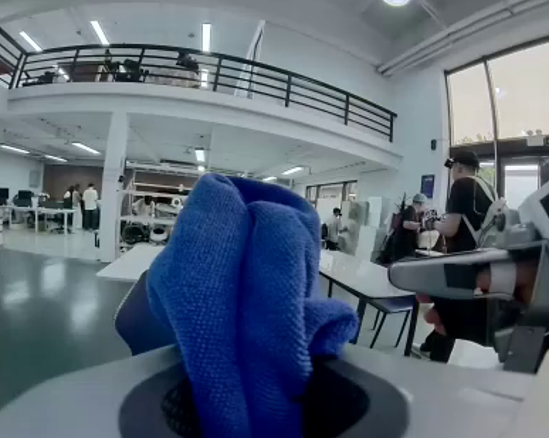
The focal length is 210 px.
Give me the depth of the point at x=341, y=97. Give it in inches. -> 161.7 in
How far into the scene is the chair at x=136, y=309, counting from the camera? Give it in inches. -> 25.4 in
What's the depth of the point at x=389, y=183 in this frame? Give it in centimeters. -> 468.4 cm
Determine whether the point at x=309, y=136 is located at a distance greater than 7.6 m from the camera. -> no
